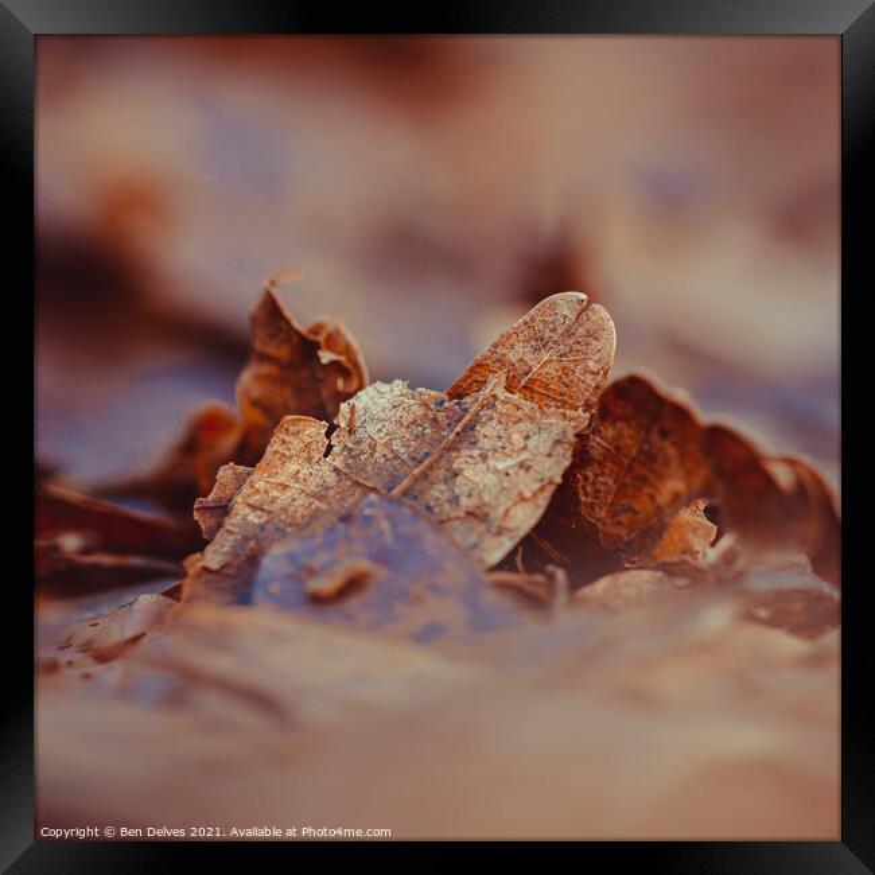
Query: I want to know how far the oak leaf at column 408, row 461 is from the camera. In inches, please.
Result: 6.8 inches
